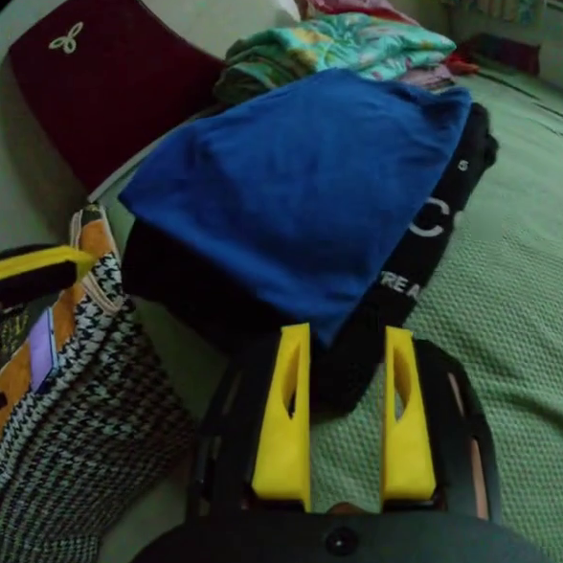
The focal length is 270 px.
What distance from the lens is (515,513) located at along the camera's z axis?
0.380ft

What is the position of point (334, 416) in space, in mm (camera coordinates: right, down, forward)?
(51, 140, 252)

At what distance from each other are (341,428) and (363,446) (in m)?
0.03

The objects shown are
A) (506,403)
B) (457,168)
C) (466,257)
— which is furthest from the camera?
(466,257)

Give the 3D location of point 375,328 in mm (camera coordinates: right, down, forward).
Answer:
(87, 43, 238)

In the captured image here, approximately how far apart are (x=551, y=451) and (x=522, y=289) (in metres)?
0.20

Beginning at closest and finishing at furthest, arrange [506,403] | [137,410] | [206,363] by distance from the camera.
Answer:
[506,403] → [206,363] → [137,410]

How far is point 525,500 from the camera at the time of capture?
0.12 metres

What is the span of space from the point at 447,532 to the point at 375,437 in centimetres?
22.8

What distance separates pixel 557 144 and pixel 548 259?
1.667ft

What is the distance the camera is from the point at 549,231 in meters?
0.27

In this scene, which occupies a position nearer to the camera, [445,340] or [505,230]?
[445,340]

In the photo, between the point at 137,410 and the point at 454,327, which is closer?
the point at 454,327

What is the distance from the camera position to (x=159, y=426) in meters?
0.65

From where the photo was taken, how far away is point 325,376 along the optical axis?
244 millimetres

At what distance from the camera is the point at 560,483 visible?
4.29 inches

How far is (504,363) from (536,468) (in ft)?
0.39

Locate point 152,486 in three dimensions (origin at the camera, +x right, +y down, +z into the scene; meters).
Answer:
(-0.549, 0.722, 0.793)

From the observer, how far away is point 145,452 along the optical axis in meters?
0.67

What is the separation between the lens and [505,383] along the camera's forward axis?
0.19 meters

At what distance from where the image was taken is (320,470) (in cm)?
22.6

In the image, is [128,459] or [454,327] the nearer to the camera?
[454,327]

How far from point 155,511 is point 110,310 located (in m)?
0.83
